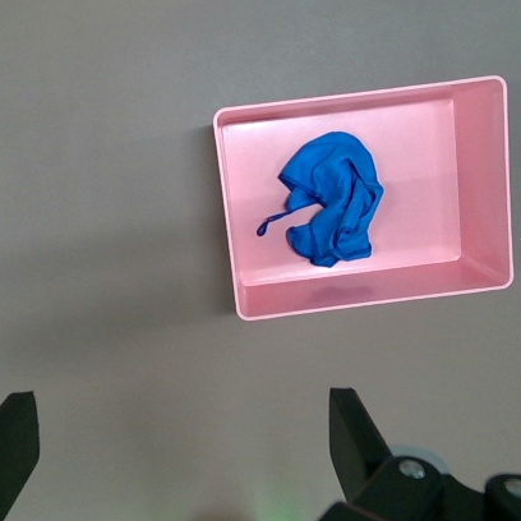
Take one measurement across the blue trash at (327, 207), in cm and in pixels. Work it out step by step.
Actual span ≈ 16.7 cm
Edge pixels: (307, 258), (355, 137)
Span in pixels = √((355 - 307)² + (258 - 137)²) = 130 px
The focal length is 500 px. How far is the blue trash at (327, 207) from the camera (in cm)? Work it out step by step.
Distance = focal length × actual span / span in pixels = 500 × 16.7 / 130 = 64.2 cm
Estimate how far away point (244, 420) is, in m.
0.70
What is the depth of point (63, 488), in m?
0.72
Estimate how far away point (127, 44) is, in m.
0.62
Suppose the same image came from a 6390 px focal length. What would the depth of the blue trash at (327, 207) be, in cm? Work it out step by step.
Distance = focal length × actual span / span in pixels = 6390 × 16.7 / 130 = 820.9 cm
